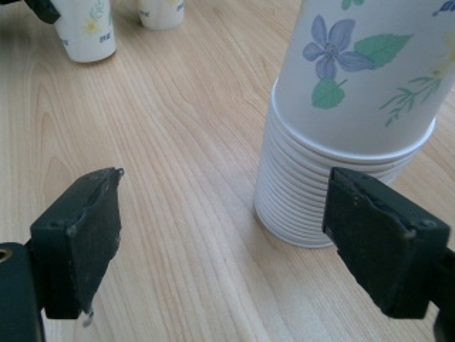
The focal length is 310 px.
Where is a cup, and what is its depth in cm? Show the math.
Position in the image: (83, 24)
Edge pixels: (58, 32), (113, 28)
Apparent span = √((113 - 58)² + (32 - 28)²) = 55 px
True span ≈ 5.6 cm
Distance = focal length × true span / apparent span = 310 × 5.6 / 55 = 31.6 cm
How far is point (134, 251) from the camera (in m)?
0.211
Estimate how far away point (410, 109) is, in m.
0.109
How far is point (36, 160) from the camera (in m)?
0.264
